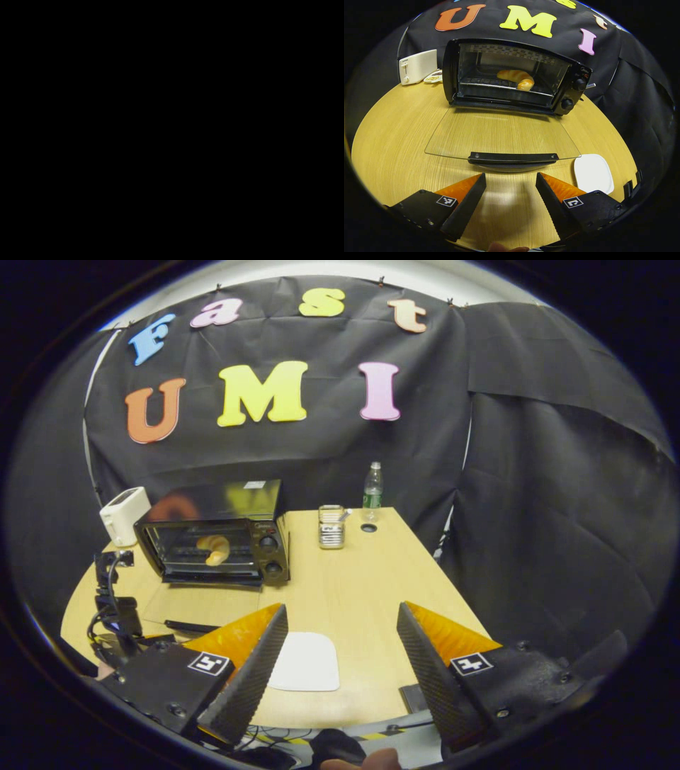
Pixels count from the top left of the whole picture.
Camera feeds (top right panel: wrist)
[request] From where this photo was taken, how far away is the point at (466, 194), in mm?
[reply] Close to 83 mm.
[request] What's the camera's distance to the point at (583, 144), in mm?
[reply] Close to 253 mm.
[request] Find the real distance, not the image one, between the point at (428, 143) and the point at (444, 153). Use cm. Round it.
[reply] Somewhere around 5 cm.
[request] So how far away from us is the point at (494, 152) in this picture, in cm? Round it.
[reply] I'd say 19 cm.
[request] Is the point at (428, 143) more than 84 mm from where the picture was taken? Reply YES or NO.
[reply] YES
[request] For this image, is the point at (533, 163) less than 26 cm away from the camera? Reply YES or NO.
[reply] YES
